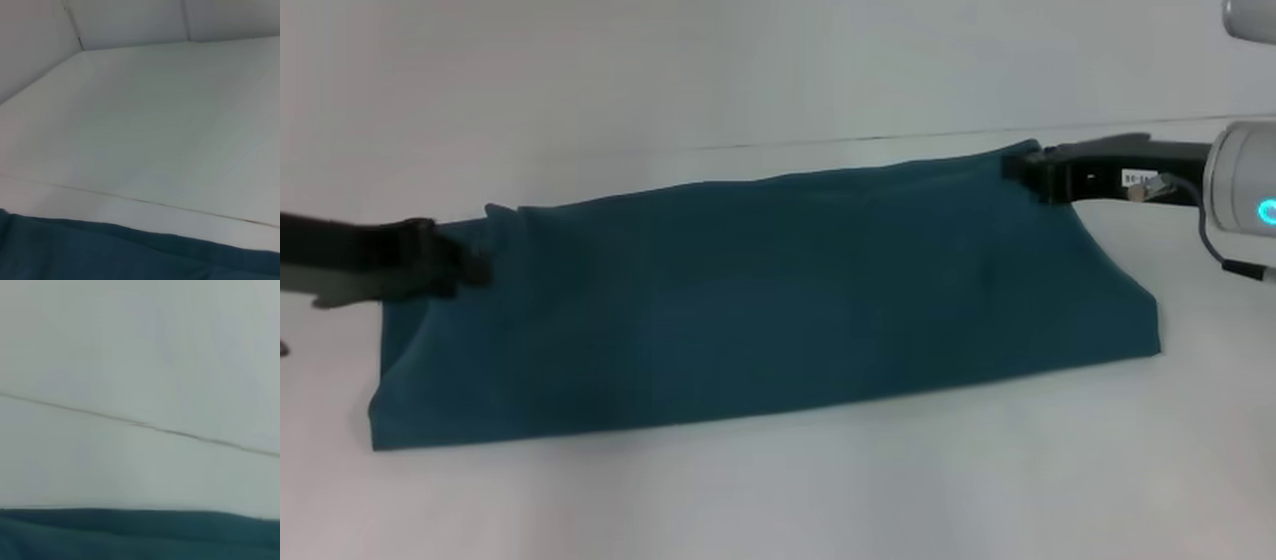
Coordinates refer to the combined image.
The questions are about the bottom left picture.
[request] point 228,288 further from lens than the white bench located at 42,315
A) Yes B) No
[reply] A
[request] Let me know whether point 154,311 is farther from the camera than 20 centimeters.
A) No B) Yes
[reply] B
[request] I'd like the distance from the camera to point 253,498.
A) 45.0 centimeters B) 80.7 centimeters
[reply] A
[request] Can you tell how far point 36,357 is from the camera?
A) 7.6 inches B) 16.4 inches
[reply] B
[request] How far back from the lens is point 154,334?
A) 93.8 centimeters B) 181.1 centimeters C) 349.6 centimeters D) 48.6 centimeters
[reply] D
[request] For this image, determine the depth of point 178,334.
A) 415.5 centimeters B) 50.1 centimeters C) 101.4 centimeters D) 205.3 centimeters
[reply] B
